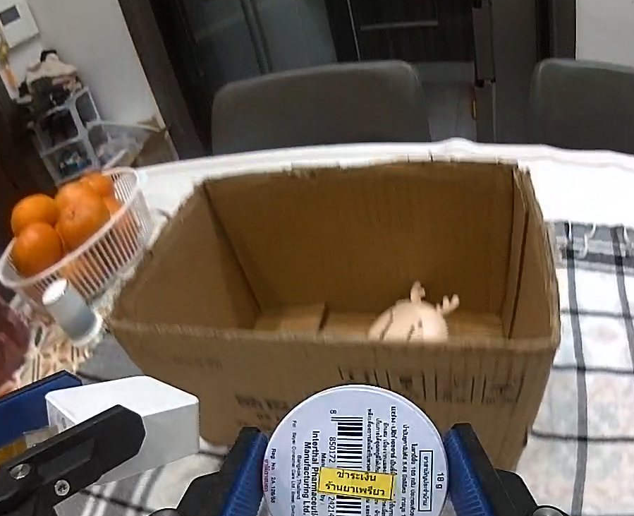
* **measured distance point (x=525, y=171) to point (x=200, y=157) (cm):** 181.0
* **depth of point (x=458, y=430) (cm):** 10.0
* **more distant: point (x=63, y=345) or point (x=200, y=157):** point (x=200, y=157)
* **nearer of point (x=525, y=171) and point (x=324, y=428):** point (x=324, y=428)
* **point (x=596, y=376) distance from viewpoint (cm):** 27.5
